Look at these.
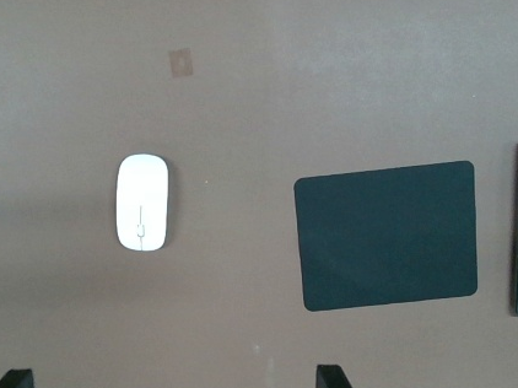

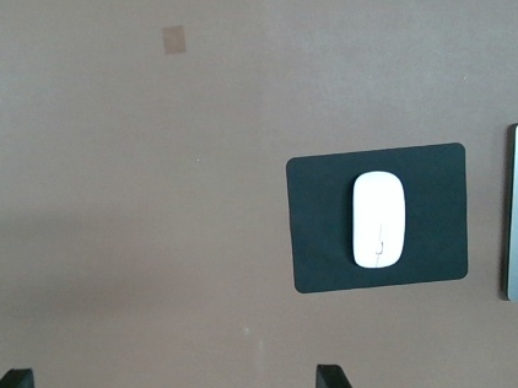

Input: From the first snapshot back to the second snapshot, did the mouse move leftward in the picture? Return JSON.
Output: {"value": "no"}
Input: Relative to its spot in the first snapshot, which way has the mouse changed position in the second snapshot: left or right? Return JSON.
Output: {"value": "right"}
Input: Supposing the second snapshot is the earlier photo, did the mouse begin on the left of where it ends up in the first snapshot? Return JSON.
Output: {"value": "no"}
